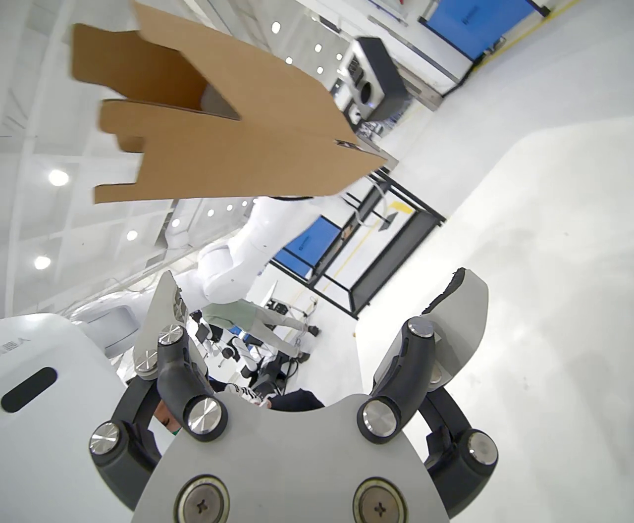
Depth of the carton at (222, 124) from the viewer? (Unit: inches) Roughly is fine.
4 in

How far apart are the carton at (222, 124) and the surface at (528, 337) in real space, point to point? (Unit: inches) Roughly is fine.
14 in

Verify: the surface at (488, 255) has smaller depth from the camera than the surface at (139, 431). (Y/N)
N

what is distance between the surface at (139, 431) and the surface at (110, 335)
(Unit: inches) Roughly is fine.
20 in

